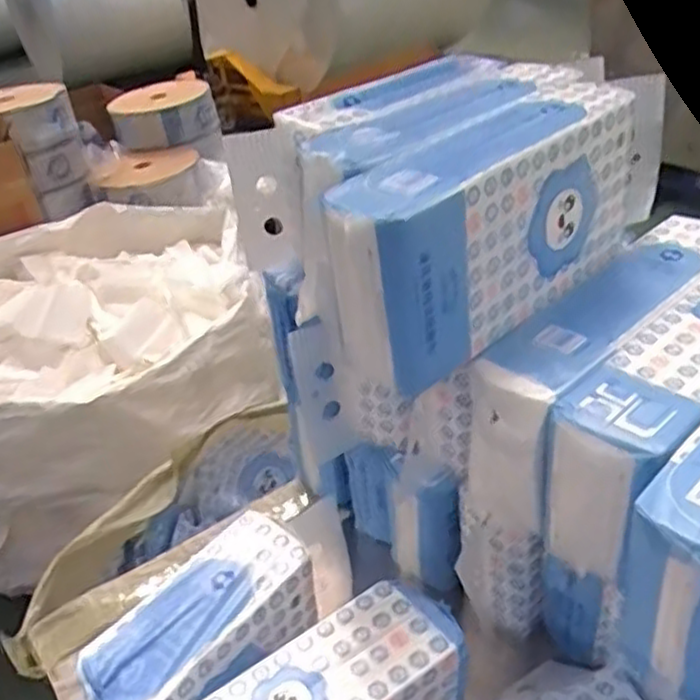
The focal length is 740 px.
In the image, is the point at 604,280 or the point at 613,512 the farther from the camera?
the point at 604,280

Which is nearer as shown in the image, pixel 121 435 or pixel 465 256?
pixel 465 256

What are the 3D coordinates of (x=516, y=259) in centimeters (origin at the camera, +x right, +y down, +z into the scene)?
(13.5, -7.4, 60.0)

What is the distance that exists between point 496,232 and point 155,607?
1.344 ft

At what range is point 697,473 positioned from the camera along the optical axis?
48.9cm

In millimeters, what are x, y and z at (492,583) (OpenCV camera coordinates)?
(138, 226, 715)

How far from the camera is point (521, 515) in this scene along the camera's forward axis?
64.4 centimetres

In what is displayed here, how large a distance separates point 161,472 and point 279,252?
0.480 metres

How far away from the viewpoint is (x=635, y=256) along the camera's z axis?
712 mm

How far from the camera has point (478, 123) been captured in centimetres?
62.1

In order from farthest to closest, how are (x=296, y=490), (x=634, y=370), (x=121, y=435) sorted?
(x=121, y=435) → (x=296, y=490) → (x=634, y=370)

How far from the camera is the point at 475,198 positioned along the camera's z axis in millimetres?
538

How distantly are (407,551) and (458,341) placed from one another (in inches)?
11.66

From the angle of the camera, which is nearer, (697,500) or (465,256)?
(697,500)

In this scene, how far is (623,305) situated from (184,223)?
5.256 feet

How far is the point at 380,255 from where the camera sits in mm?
505

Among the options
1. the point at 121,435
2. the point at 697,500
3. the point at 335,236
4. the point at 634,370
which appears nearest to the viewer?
the point at 697,500

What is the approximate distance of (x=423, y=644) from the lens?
574 millimetres

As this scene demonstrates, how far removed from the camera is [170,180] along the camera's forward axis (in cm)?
237.9

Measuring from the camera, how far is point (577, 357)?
60.7cm

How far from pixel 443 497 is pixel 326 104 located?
38.9 cm

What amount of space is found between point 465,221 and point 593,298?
0.195m

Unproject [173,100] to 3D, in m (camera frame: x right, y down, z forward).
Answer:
(-0.583, -0.824, 2.440)
